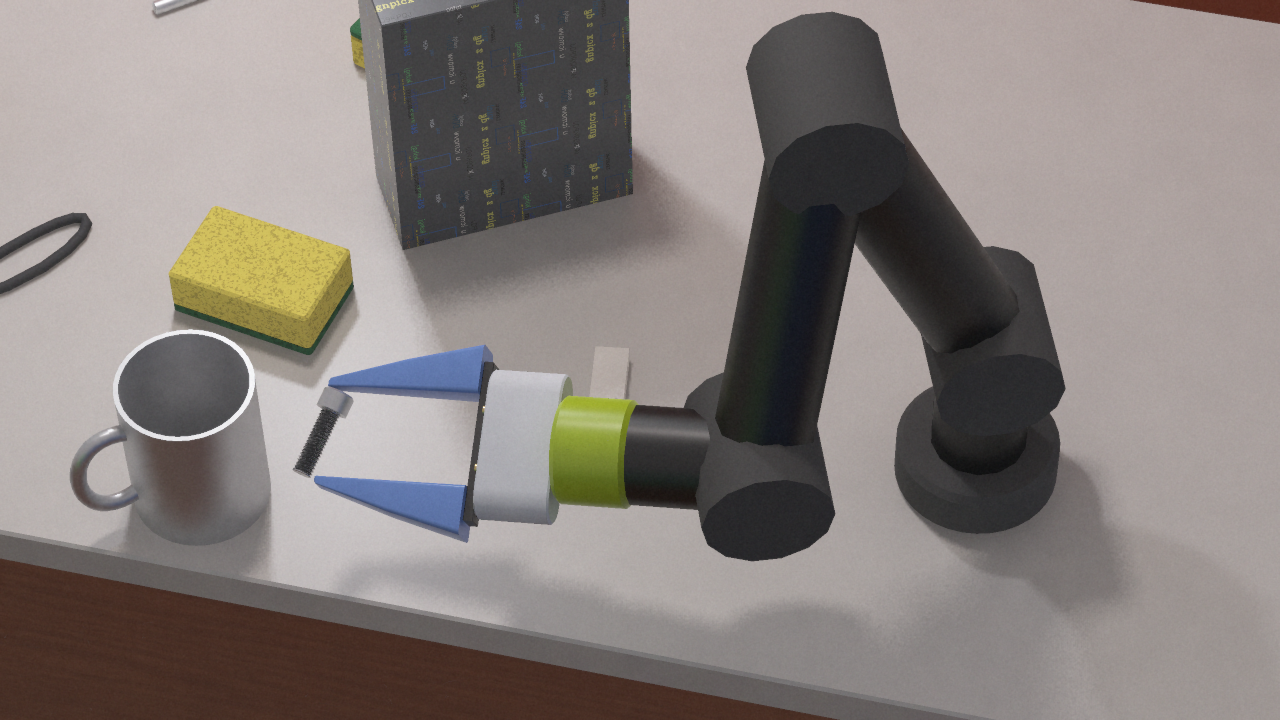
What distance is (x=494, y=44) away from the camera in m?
2.21

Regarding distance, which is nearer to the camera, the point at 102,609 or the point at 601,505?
the point at 601,505

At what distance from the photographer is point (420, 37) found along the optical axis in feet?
7.18

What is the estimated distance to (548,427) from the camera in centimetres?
206.2

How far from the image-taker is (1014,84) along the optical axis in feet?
7.92

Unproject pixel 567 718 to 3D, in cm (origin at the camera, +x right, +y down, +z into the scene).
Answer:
(-6.0, 29.8, 305.0)

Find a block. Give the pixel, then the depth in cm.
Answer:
(610,372), 225.2 cm

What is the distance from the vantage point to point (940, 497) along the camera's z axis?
216.5cm

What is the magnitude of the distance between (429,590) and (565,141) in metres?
0.31

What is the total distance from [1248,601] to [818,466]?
0.30m

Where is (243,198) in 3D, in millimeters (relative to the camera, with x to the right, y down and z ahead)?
(-255, -104, 2360)

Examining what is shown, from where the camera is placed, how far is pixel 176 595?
3133mm

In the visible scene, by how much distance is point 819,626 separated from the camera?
7.040 ft

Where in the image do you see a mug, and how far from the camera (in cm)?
(185,471), 213.1 cm

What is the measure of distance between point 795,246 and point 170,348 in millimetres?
421

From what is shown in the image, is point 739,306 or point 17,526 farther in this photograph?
point 17,526

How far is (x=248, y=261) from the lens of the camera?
2.28 m

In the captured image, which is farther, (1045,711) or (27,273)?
(27,273)

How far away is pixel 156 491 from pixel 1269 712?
0.66 m
